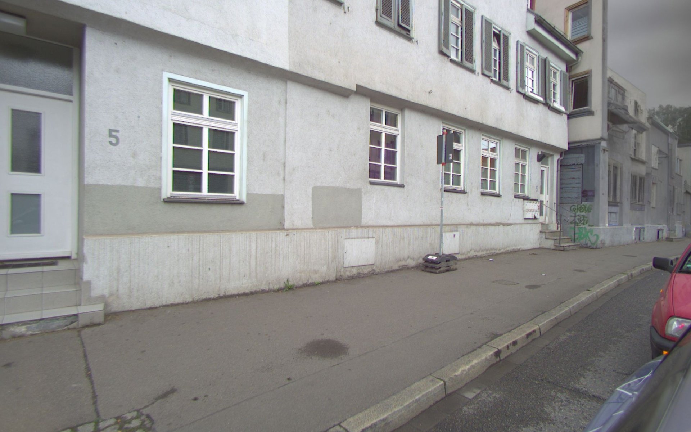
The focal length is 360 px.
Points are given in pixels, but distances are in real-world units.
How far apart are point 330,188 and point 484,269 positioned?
13.2 feet

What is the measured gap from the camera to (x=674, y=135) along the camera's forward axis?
1621 cm

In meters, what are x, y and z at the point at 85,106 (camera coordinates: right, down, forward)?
(-3.10, -1.23, 4.34)

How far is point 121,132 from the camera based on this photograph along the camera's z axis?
14.9 ft

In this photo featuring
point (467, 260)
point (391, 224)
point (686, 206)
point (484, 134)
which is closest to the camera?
point (391, 224)

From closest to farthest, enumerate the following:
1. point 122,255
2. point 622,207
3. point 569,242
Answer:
point 122,255, point 569,242, point 622,207

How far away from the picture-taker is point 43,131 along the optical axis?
187 inches

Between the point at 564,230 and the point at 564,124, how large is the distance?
4.01 metres

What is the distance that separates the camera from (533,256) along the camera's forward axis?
10112 mm

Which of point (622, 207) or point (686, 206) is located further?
point (686, 206)

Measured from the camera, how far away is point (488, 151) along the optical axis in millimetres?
10526

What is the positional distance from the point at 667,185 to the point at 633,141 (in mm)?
4218

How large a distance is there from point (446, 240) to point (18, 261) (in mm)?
7971

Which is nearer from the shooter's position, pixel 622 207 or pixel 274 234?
pixel 274 234

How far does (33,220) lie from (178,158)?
78.4 inches

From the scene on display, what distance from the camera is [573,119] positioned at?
550 inches

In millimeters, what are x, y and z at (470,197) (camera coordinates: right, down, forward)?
(3571, -376, 9806)

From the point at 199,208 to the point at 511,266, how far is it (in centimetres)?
708

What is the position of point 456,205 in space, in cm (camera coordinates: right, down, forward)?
(301, -15, 934)

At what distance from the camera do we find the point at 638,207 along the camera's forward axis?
49.0ft

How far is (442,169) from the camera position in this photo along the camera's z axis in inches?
347

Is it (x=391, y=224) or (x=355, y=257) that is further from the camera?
(x=391, y=224)

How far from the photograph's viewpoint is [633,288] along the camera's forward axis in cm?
702
